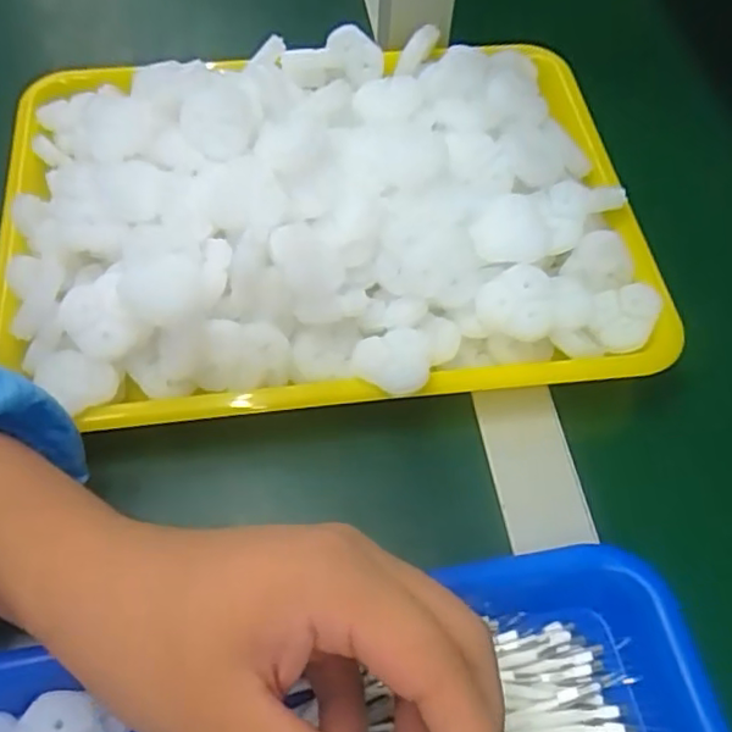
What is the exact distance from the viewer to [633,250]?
1.267 ft

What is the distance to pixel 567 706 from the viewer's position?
26.6 cm

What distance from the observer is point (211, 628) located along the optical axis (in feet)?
0.641

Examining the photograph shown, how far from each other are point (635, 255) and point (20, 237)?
316 mm

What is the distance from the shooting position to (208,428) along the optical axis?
33.1 cm

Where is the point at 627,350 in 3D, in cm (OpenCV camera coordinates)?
(12.8, -0.7, 35.9)

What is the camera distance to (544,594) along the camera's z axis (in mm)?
298

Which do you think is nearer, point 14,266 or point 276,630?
point 276,630

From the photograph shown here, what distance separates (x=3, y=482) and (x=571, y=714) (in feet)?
0.722

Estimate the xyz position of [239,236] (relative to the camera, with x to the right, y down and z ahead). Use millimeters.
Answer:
(-60, -62, 349)

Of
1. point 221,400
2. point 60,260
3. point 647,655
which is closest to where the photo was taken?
point 647,655

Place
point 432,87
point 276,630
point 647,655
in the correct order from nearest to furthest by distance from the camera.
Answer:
point 276,630 → point 647,655 → point 432,87

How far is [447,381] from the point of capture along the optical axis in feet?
1.119

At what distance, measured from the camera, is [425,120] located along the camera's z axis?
1.277 feet

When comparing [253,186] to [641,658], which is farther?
[253,186]

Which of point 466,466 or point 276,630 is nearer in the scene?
point 276,630

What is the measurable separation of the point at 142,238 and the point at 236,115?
0.082 m

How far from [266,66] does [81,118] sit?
10.5 centimetres

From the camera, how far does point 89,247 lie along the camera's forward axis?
0.359 metres

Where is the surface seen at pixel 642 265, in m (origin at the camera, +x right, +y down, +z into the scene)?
(0.145, -0.052, 0.387)

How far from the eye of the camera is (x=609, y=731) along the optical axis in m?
0.265

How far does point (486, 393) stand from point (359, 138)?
14.3 cm

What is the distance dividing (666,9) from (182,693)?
95.4 cm
